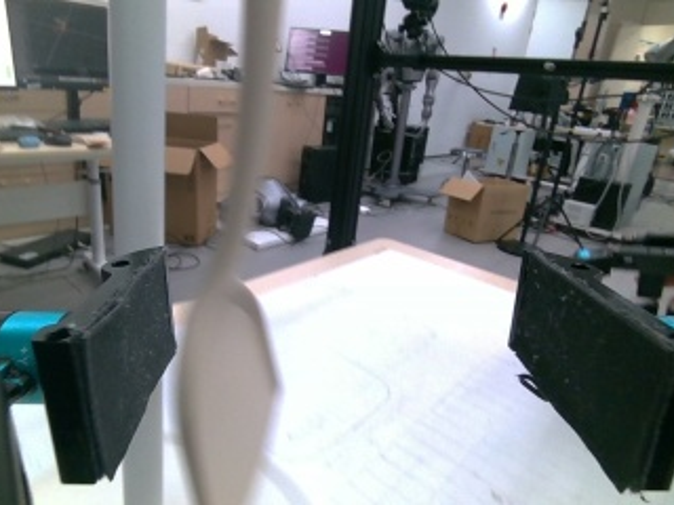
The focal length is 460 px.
A string stretched from the spot at [491, 274] to the spot at [207, 230] would measure 1.9 m.
A string stretched from the spot at [508, 45] to the spot at [462, 459] would measure 5.6 m.
A string stretched from the spot at [314, 74] to the spot at [291, 38] would measure 0.3 m.
Of the spot at [226, 118] and the spot at [314, 74], the more distant from the viewpoint is the spot at [314, 74].
In this image, the depth of the spot at [462, 459] is roughly 0.4 m.
Relative to the camera, the spot at [291, 38] sits at a depth of 3.7 m.
